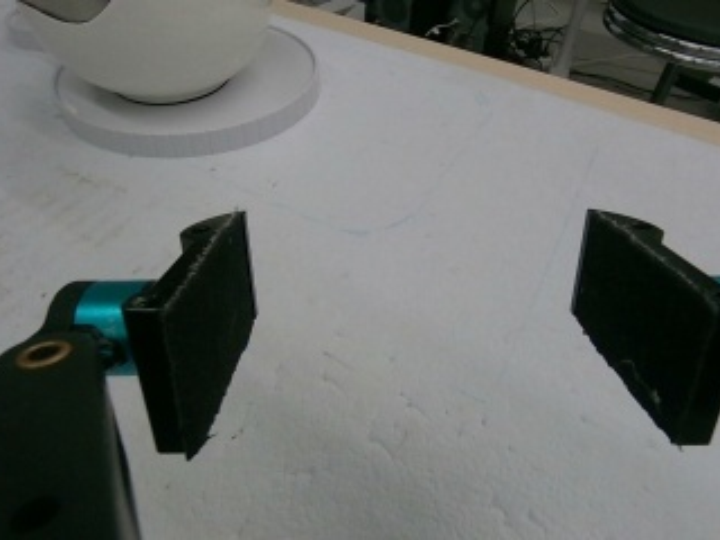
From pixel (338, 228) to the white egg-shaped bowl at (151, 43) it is 0.130 m.
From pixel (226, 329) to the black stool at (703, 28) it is 0.969 m.
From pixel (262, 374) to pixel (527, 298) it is 0.120 m.
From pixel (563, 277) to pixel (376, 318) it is 0.092 m.
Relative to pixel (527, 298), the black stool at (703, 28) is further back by 0.543 m.
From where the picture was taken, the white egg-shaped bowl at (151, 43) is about 0.245 m away.
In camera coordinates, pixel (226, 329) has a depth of 0.094 m.
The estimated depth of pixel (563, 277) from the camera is 0.227 m.
